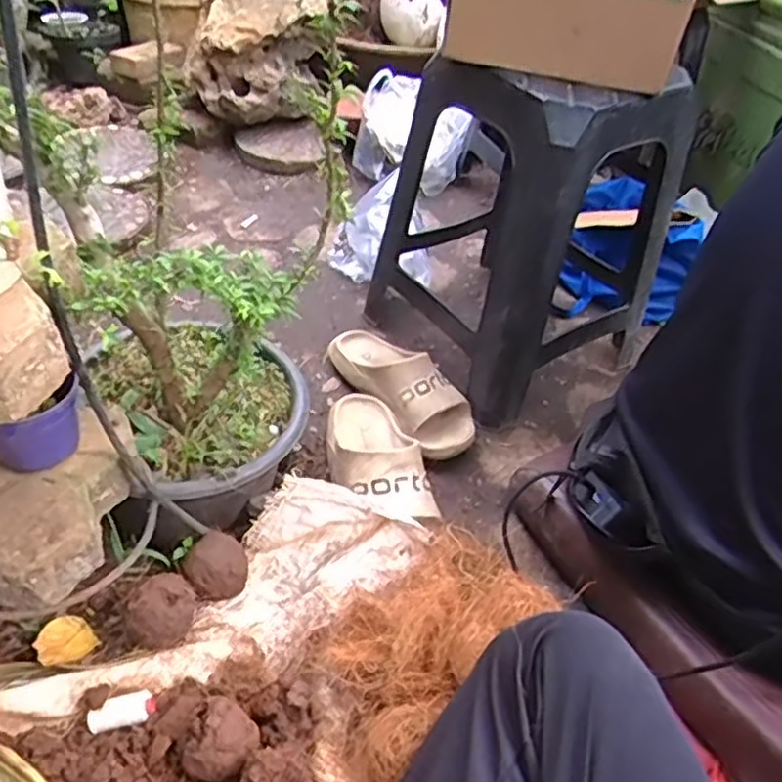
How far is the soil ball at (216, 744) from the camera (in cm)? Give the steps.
Endpoints: (235, 701), (192, 779)
Actual size: about 7.5 cm
Size in pixels = sqrt((235 - 192)^2 + (779 - 701)^2) = 89 px
Focal length: about 700 px
Distance from the camera = focal length * actual size / size in pixels = 700 * 7.5 / 89 = 59.0 cm
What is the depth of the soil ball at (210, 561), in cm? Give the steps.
Endpoints: (214, 530), (214, 601)
Actual size: about 7.3 cm
Size in pixels = 601 - 530 = 71 px
Distance from the camera = focal length * actual size / size in pixels = 700 * 7.3 / 71 = 72.0 cm
